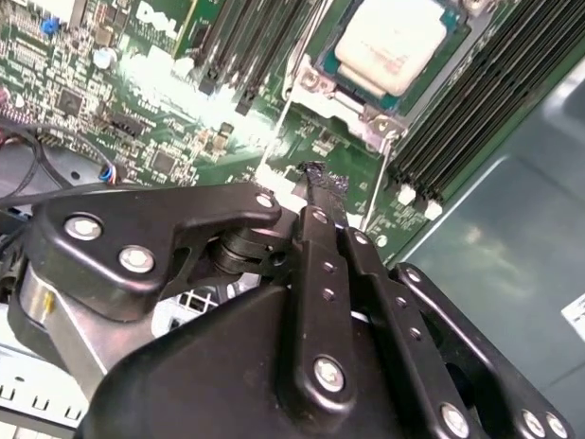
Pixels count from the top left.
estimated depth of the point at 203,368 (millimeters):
59
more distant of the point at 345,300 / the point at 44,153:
point at 44,153
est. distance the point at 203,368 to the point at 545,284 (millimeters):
155
